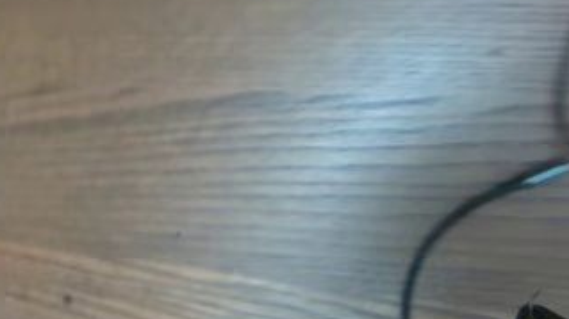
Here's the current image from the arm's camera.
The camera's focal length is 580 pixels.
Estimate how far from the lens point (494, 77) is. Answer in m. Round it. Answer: 0.34 m
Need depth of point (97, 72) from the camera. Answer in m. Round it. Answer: 0.40 m
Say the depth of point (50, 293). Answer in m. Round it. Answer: 0.42 m
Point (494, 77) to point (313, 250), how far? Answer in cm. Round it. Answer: 15 cm
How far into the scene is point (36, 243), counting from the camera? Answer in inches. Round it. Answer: 17 in
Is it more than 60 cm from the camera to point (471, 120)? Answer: no
